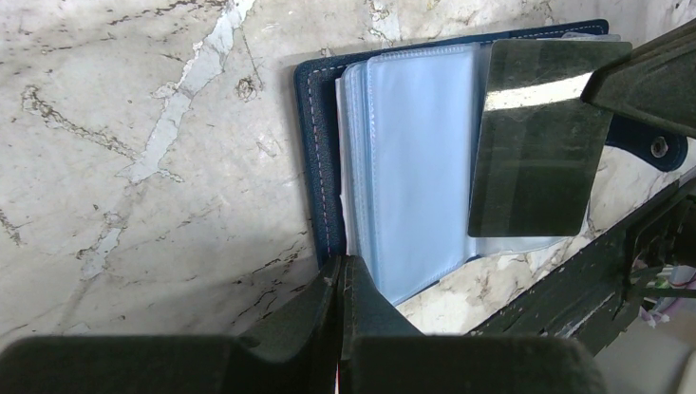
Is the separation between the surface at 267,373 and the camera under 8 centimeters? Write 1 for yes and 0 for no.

1

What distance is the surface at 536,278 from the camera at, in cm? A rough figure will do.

About 25 centimeters from the camera.

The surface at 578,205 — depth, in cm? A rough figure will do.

I'd estimate 18 centimeters.

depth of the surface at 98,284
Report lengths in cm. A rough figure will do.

That's 11 centimeters.

